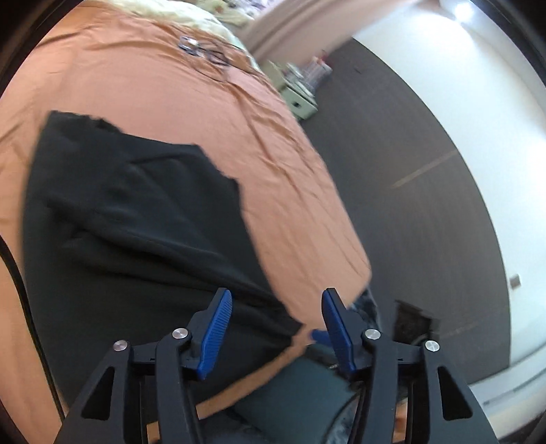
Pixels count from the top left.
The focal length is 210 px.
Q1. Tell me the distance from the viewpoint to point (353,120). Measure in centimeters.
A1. 135.5

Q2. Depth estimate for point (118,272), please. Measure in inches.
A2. 6.4

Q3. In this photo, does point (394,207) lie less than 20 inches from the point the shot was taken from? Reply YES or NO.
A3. NO.

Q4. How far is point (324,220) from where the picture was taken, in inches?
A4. 21.1

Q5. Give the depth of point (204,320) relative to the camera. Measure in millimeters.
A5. 82

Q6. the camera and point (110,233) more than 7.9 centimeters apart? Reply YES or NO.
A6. YES.

